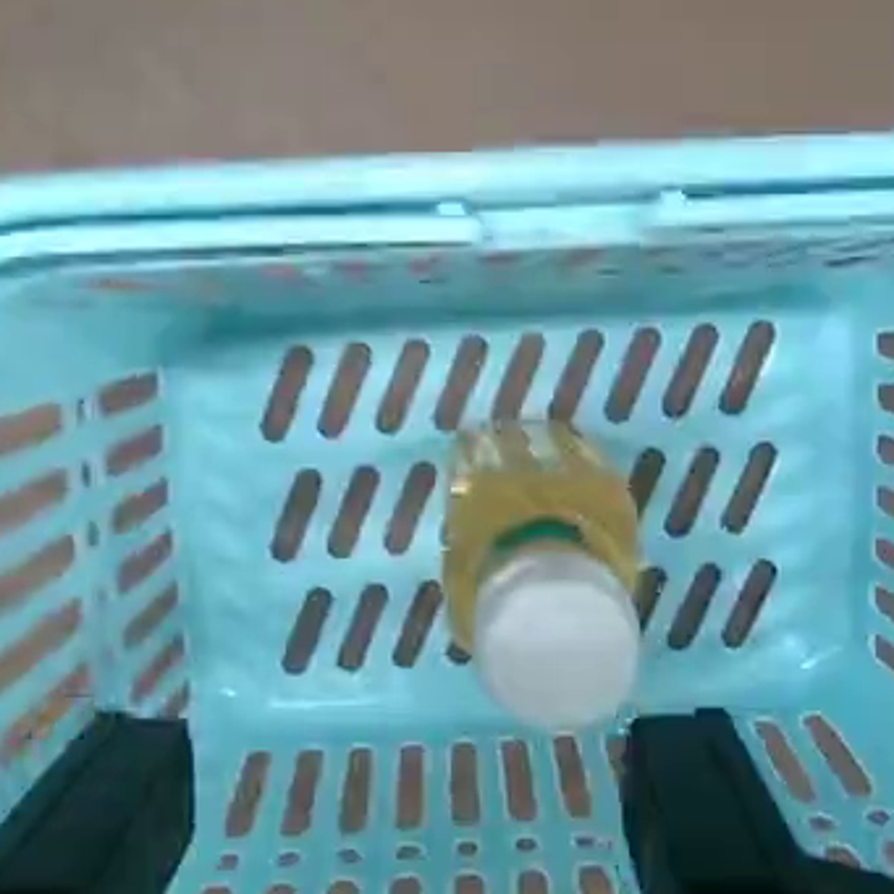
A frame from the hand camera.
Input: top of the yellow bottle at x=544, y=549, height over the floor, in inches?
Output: 6.4 in.
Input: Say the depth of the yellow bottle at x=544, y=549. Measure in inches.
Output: 10.1 in.
